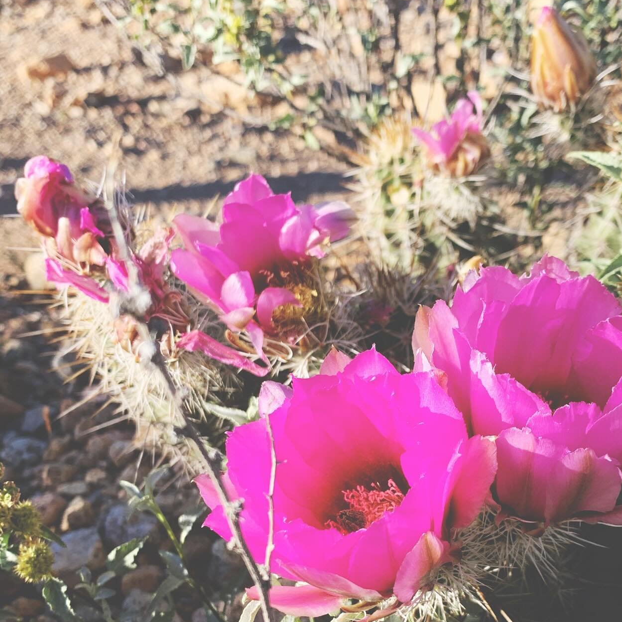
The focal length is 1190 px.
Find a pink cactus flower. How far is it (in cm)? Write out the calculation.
Pixel: (355, 482)
Edges: (223, 536), (462, 423)
Span in the image = √((462 - 223)² + (536 - 423)²) = 264 px
Physical span ≈ 7.3 cm
Distance from the camera = focal length × physical span / span in the image = 1190 × 7.3 / 264 = 32.9 cm
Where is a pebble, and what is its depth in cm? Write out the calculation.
Pixel: (126, 525)
Edges: (99, 525), (159, 524)
Span in the image = √((159 - 99)² + (525 - 524)²) = 60 px
Physical span ≈ 2.7 cm
Distance from the camera = focal length × physical span / span in the image = 1190 × 2.7 / 60 = 53.5 cm
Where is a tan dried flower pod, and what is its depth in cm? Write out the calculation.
Pixel: (559, 62)
Edges: (552, 7), (565, 108)
Span in the image = √((565 - 552)² + (108 - 7)²) = 102 px
Physical span ≈ 4.3 cm
Distance from the camera = focal length × physical span / span in the image = 1190 × 4.3 / 102 = 50.2 cm
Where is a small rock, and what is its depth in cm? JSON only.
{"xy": [142, 617], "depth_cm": 49.7}
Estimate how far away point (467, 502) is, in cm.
32.2
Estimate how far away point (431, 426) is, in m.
0.315
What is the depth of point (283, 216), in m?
0.413
